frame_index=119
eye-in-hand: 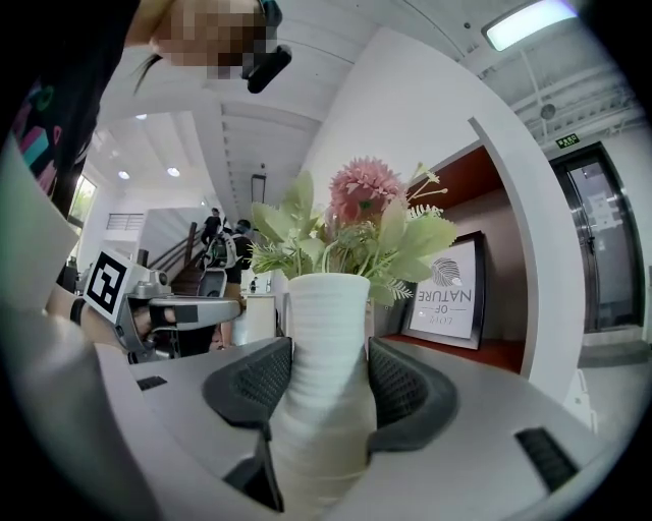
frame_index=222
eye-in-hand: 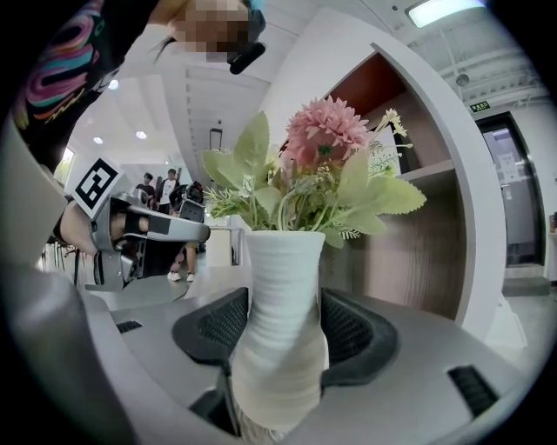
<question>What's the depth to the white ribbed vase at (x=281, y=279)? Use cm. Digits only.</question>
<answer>8.9</answer>
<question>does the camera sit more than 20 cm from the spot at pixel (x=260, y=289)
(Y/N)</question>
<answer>N</answer>
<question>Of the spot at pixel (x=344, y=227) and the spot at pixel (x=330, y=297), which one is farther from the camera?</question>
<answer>spot at pixel (x=344, y=227)</answer>
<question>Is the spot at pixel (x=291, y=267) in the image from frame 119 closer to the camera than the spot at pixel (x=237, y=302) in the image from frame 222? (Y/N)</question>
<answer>N</answer>
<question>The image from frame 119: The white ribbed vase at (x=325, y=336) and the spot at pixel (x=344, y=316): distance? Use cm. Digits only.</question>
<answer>1.8</answer>
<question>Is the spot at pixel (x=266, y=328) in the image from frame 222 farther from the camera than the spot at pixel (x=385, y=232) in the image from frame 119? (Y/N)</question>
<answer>N</answer>
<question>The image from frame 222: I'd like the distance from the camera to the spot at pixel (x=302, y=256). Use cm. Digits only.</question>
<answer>9.0</answer>
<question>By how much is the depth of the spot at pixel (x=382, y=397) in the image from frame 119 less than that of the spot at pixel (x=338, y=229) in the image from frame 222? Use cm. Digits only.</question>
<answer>4.0</answer>
